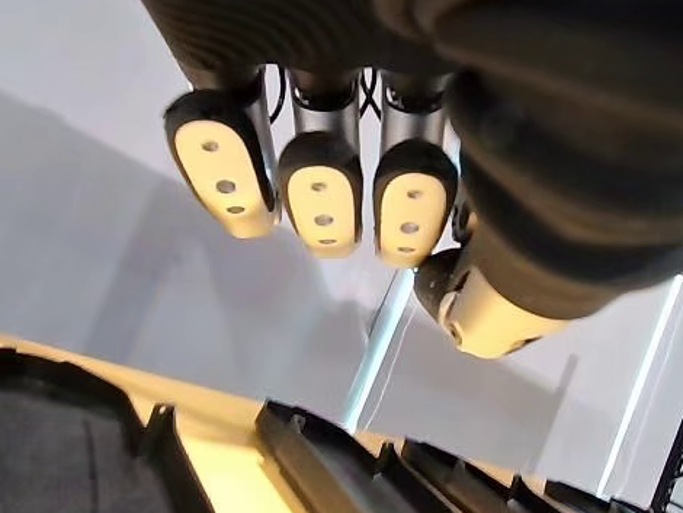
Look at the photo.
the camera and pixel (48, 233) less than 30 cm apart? no
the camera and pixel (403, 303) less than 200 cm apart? yes
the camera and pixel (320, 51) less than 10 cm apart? yes
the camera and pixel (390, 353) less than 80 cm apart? no
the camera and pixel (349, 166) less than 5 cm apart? no
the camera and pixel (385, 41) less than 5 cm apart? no
